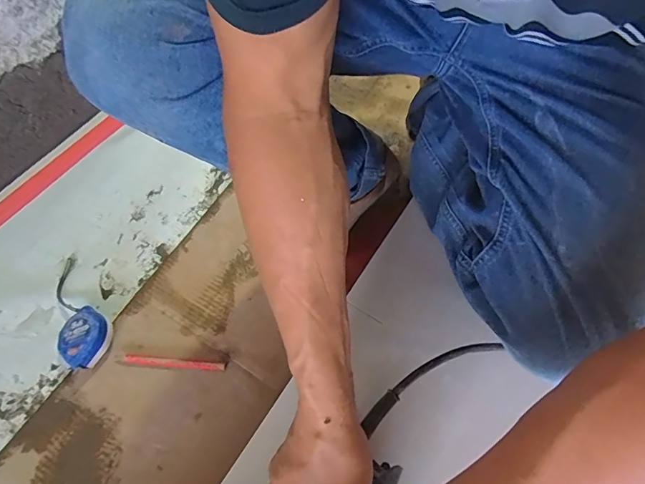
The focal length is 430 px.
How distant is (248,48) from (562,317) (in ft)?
0.892

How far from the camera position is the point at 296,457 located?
305mm

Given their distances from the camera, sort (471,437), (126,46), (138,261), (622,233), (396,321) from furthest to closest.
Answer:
1. (396,321)
2. (138,261)
3. (471,437)
4. (622,233)
5. (126,46)

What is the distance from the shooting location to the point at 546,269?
1.014 feet

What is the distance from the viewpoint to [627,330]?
0.962 feet

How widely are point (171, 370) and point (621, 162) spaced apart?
0.524 m

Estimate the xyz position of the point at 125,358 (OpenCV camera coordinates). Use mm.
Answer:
(-253, 150, 559)

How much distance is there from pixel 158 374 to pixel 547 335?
0.454 metres

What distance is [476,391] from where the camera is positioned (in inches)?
18.36

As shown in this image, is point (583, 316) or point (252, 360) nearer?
point (583, 316)

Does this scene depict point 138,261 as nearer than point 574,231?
No

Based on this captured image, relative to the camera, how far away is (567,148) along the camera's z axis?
12.92 inches

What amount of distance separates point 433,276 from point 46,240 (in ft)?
2.047

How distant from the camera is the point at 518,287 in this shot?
0.323m

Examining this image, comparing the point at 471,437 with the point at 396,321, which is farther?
the point at 396,321

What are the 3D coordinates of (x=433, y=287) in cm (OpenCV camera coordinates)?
(19.1, 7.8, 73.5)

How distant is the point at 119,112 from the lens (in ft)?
0.993

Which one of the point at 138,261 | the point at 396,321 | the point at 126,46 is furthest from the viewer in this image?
the point at 396,321

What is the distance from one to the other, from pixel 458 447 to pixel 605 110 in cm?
34.1

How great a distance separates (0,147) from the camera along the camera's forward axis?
696 millimetres

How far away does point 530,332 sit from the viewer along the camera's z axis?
31.3 cm

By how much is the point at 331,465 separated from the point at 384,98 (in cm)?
62.4

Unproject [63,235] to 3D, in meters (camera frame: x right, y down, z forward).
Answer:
(-0.401, -0.009, 0.674)
